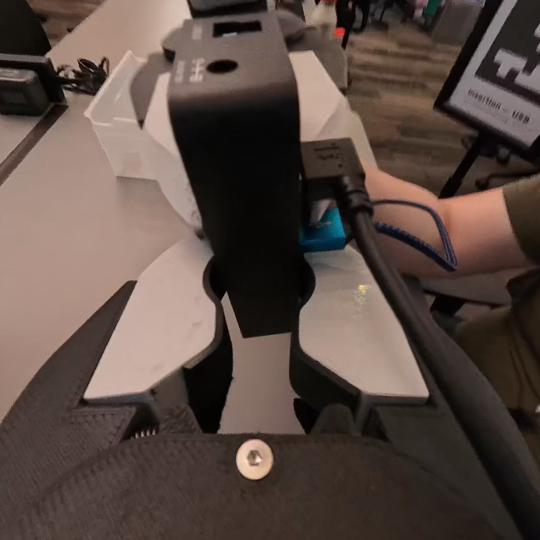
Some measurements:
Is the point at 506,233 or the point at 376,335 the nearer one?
point at 376,335
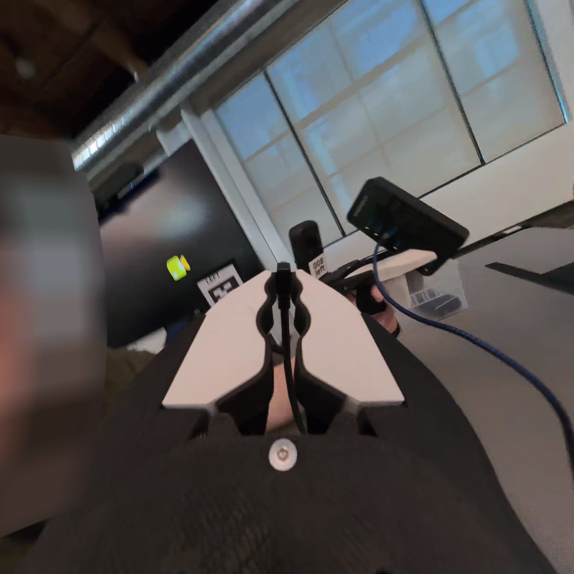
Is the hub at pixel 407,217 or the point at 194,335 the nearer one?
point at 194,335
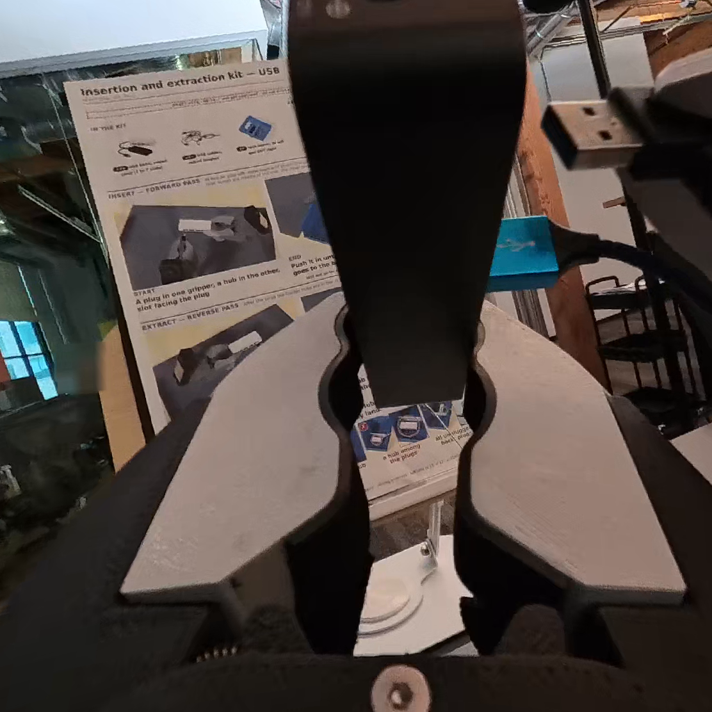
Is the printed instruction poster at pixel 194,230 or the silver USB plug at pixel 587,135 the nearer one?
silver USB plug
